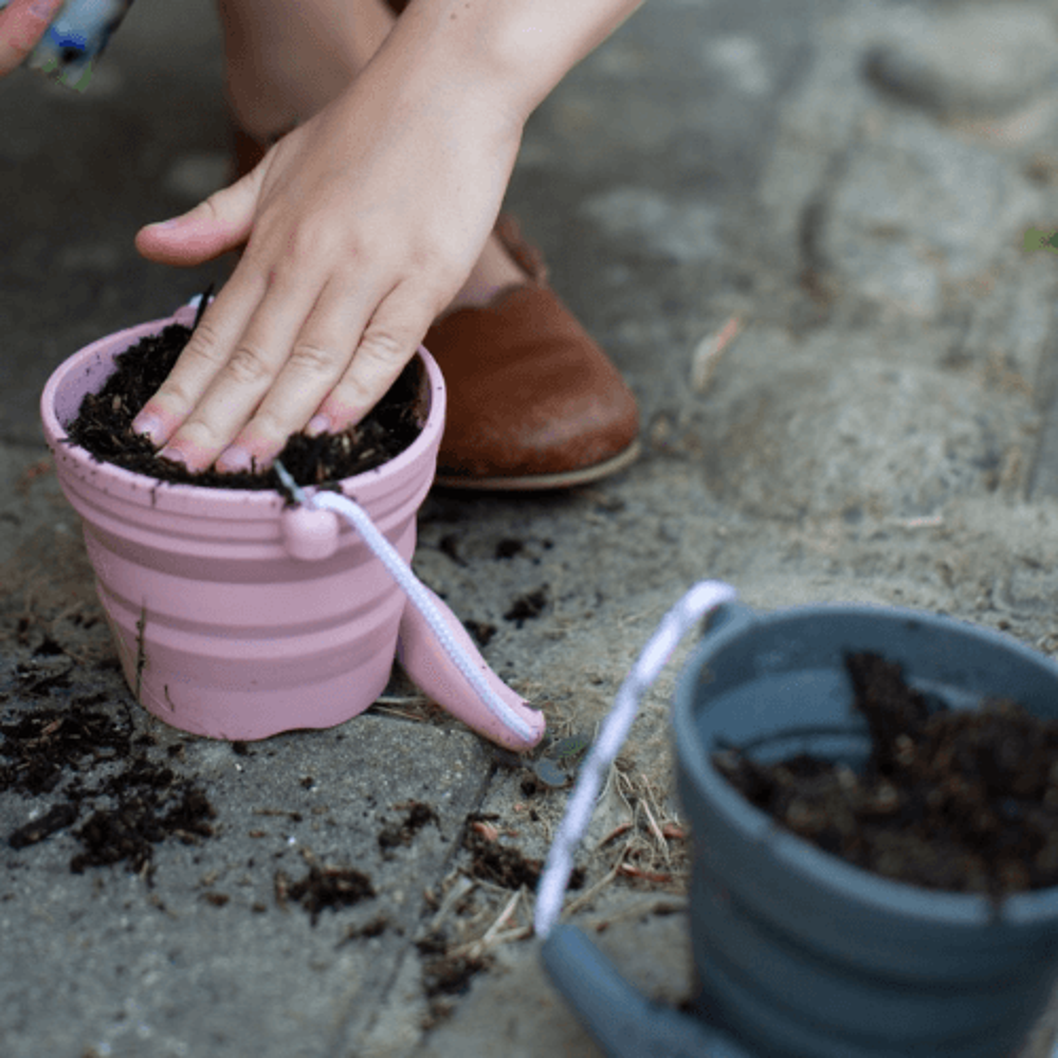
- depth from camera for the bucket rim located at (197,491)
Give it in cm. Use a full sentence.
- Looking through the camera, the bucket rim located at (197,491) is about 54 centimeters away.
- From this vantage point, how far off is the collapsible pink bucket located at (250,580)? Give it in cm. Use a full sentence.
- The collapsible pink bucket located at (250,580) is at a depth of 56 centimeters.
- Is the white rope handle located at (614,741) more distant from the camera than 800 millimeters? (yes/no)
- No.
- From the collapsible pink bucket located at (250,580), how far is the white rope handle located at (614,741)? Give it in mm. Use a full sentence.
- A straight line from the collapsible pink bucket located at (250,580) to the white rope handle located at (614,741) would be 137 millimeters long.
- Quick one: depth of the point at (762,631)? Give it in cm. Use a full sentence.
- The z-distance from the camera to the point at (762,631) is 50 centimeters.
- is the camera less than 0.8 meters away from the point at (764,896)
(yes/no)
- Yes.
